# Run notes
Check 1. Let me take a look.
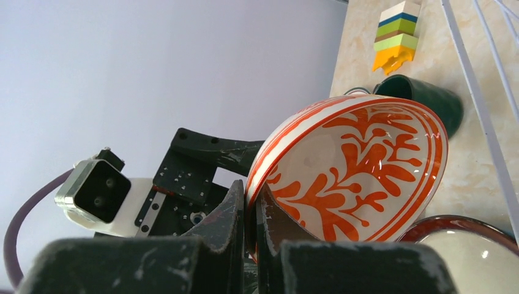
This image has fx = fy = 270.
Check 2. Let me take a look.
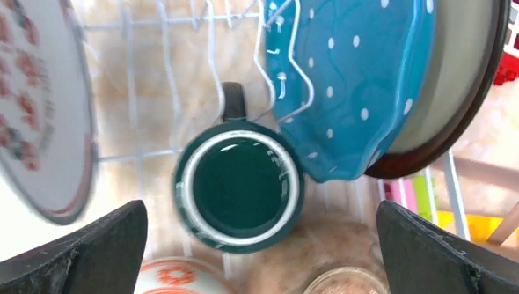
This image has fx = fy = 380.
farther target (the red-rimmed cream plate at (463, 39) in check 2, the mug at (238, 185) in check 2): mug
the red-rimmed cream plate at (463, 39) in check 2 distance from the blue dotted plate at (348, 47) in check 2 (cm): 7
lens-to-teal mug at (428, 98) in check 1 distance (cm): 32
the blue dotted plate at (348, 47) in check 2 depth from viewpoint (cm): 24
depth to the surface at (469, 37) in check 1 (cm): 35
